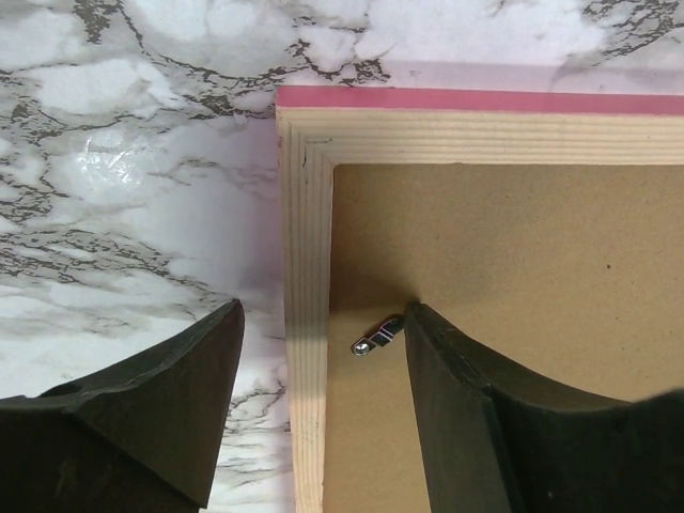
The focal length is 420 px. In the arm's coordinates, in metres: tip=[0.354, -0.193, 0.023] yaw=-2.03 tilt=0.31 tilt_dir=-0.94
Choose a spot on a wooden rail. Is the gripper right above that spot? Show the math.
Wooden rail: pixel (305, 267)
Spot straight below the gripper: (326, 314)
Error right in the image ≈ -0.007 m
Error up in the image ≈ 0.026 m
Image right, in the arm's axes = (cos(yaw), sin(yaw)) = (cos(-2.03), sin(-2.03)) = (-0.443, -0.896)
Image up, in the arm's axes = (-sin(yaw), cos(yaw)) = (0.896, -0.443)
Move = error right · image right + error up · image up = -0.007 · (-0.443, -0.896) + 0.026 · (0.896, -0.443) = (0.026, -0.005) m
New position = tip + move = (0.354, -0.193) + (0.026, -0.005) = (0.380, -0.198) m
Distance to move = √(0.026² + (-0.005)²) = 0.026 m
Lined up (within 0.02 m)? 0.026 ≥ 0.02, so no
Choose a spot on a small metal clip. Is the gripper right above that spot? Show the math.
Small metal clip: pixel (376, 337)
Spot straight below the gripper: (326, 314)
Error right in the image ≈ 0.018 m
Error up in the image ≈ -0.012 m
Image right, in the arm's axes = (cos(yaw), sin(yaw)) = (cos(-2.03), sin(-2.03)) = (-0.443, -0.896)
Image up, in the arm's axes = (-sin(yaw), cos(yaw)) = (0.896, -0.443)
Move = error right · image right + error up · image up = 0.018 · (-0.443, -0.896) + (-0.012) · (0.896, -0.443) = (-0.019, -0.011) m
New position = tip + move = (0.354, -0.193) + (-0.019, -0.011) = (0.335, -0.204) m
Distance to move = √((-0.019)² + (-0.011)²) = 0.022 m
Lined up (within 0.02 m)? 0.022 ≥ 0.02, so no
